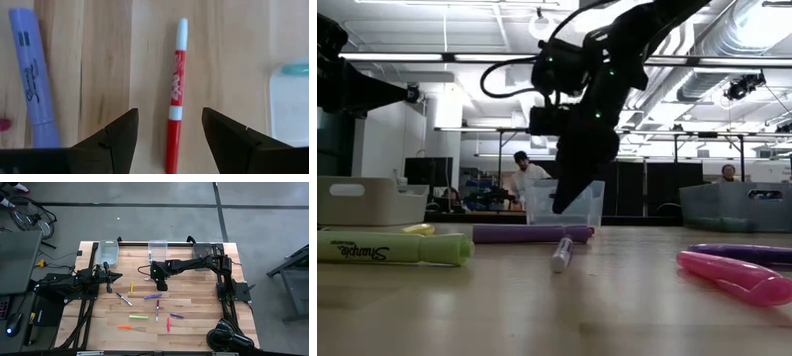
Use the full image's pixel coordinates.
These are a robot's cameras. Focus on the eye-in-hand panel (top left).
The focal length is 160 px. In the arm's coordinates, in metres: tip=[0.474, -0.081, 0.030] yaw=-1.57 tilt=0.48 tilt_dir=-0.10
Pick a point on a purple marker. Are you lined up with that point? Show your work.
Purple marker: pixel (31, 76)
Spot straight below the gripper: (168, 112)
Offset right in the image: about -0.109 m
Offset up in the image: about 0.027 m
Image right, in the arm's axes = (cos(yaw), sin(yaw)) = (cos(-1.57), sin(-1.57)) = (0.001, -1.000)
Image up, in the arm's axes = (-sin(yaw), cos(yaw)) = (1.000, 0.001)
Move = offset right * image right + offset up * image up = -0.109 * (0.001, -1.000) + 0.027 * (1.000, 0.001) = (0.027, 0.109) m
Goal = tip + move = (0.474, -0.081) + (0.027, 0.109) = (0.501, 0.028) m
Length of the move = sqrt(0.027^2 + 0.109^2) = 0.112 m
Lined up (within 0.02 m)? 0.112 >= 0.02, so no
